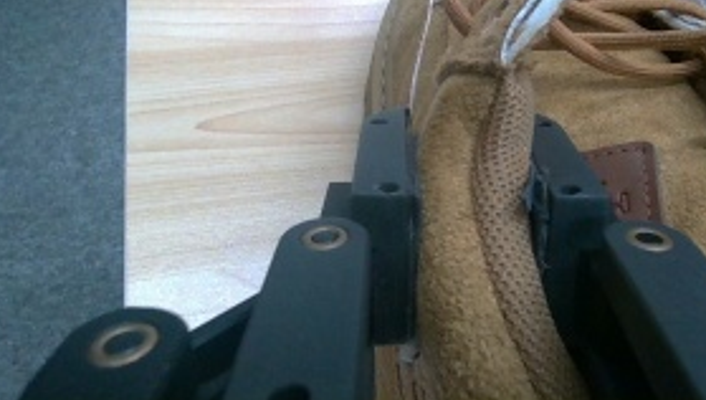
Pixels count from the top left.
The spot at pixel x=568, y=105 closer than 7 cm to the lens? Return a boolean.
False
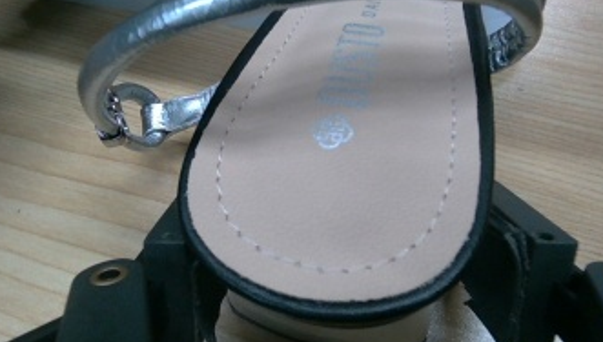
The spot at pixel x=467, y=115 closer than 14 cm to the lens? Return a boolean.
True
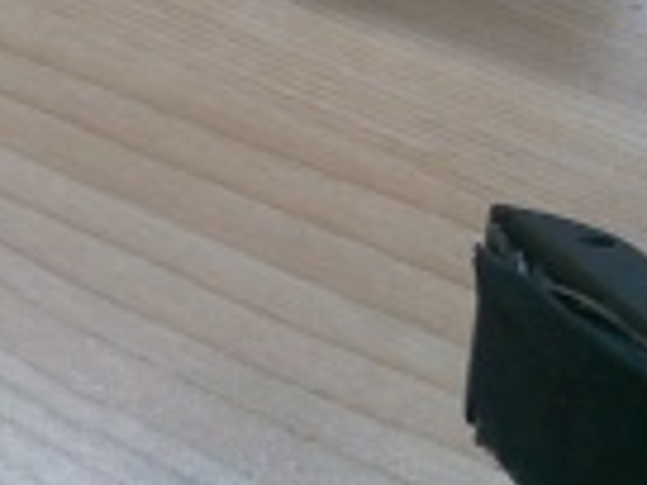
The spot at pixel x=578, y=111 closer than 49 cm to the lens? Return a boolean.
True
